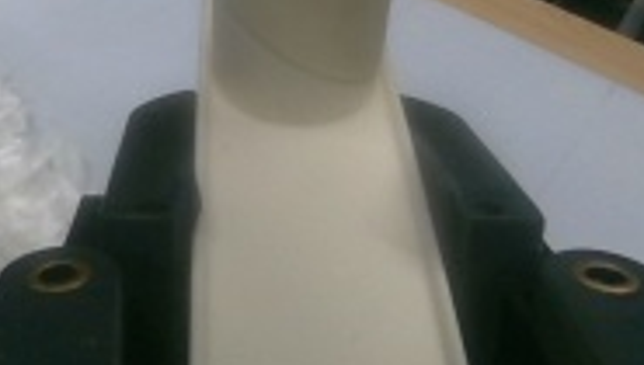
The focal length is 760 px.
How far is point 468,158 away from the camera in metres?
0.094

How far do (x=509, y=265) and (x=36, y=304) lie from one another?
0.048 metres

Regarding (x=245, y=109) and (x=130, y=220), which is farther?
(x=245, y=109)

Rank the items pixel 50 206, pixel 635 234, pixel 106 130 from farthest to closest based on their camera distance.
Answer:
1. pixel 635 234
2. pixel 106 130
3. pixel 50 206

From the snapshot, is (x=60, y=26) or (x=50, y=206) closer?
(x=50, y=206)

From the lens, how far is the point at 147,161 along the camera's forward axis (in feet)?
0.288

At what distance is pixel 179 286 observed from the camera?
79mm

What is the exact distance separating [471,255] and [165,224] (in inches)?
1.26

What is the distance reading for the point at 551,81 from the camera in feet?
1.382

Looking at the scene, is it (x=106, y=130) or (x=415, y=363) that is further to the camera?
(x=106, y=130)

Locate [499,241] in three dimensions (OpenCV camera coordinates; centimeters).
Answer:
(1.8, 0.6, 8.2)

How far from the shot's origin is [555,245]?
0.328 metres

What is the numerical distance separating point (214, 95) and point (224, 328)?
1.38 inches

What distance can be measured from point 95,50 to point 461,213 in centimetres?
30.9

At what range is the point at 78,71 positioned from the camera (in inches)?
13.59

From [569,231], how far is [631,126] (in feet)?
0.327

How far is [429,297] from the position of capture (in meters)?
0.082

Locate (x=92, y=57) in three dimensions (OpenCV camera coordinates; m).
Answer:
(-0.112, -0.061, 0.355)

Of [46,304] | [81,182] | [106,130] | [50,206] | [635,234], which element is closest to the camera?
[46,304]

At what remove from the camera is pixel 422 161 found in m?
0.096

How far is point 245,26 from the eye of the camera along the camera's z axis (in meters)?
0.094

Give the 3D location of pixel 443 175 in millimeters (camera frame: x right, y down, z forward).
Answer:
(14, -1, 91)
